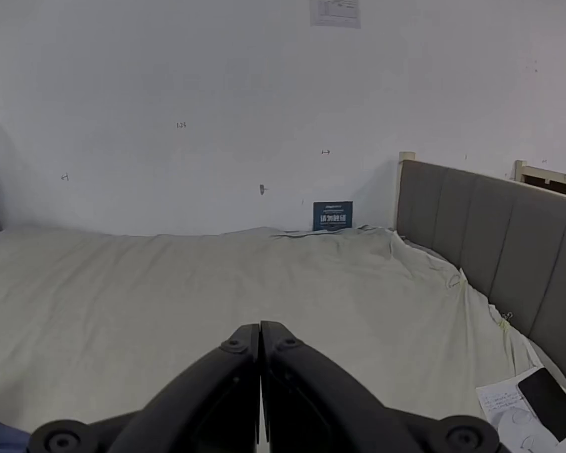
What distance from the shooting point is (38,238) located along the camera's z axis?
0.976 m

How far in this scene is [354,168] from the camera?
1200 mm

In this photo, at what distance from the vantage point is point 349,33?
101.4 centimetres

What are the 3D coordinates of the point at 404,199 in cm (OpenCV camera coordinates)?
(48.9, -10.1, 107.0)

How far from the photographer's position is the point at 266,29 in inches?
38.95

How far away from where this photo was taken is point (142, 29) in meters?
0.933

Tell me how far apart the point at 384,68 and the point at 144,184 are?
1.192 metres

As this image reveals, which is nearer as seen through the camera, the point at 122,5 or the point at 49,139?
the point at 122,5

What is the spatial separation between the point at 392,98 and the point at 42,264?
155.5 cm

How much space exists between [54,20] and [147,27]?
1.937 feet

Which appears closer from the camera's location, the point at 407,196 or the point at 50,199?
the point at 407,196

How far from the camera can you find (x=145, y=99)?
3.410ft

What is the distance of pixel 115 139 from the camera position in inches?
42.49

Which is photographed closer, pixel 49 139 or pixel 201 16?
pixel 201 16

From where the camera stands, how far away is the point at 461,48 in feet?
3.438

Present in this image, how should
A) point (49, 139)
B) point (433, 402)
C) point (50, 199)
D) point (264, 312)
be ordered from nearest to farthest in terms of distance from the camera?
point (433, 402) < point (264, 312) < point (49, 139) < point (50, 199)

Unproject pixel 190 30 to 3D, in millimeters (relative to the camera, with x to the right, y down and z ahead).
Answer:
(-384, -824, 962)

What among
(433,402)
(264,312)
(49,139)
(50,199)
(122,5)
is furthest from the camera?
(50,199)

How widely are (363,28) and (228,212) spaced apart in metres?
1.023

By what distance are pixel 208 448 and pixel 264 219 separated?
1.182 metres

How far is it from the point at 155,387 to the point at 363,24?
142.4cm

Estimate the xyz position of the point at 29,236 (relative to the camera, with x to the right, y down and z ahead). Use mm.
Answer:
(-1189, 79, 981)

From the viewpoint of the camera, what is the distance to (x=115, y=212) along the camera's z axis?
1.179m
